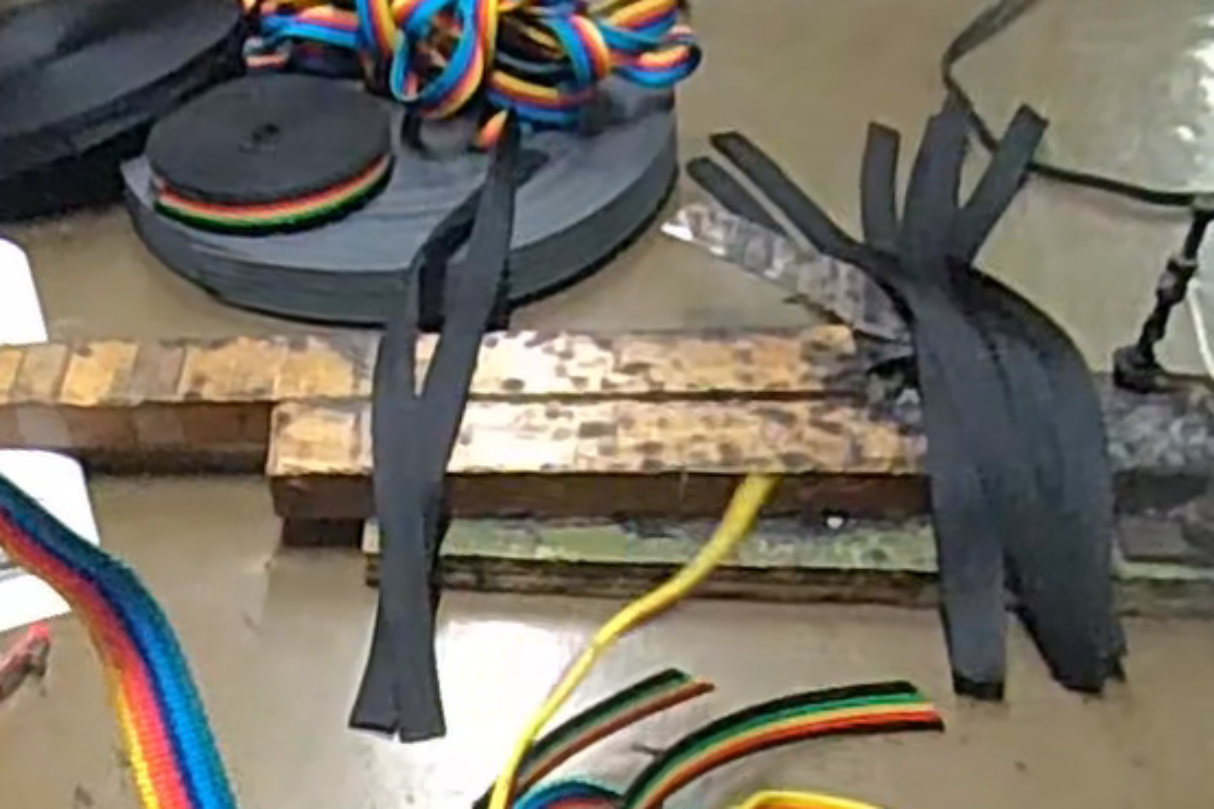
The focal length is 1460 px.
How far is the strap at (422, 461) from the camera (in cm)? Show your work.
Endpoints: (505, 128), (418, 743)
Physical size ≈ 24.1 cm
Size in the image = sqrt((505 - 418)^2 + (743 - 128)^2) = 621 px
Depth = focal length * physical size / size in the image = 1460 * 24.1 / 621 = 56.7 cm
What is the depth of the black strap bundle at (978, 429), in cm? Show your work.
Endpoints: (871, 124), (989, 701)
Physical size ≈ 23.4 cm
Size in the image = sqrt((989 - 871)^2 + (701 - 124)^2) = 589 px
Depth = focal length * physical size / size in the image = 1460 * 23.4 / 589 = 58.0 cm
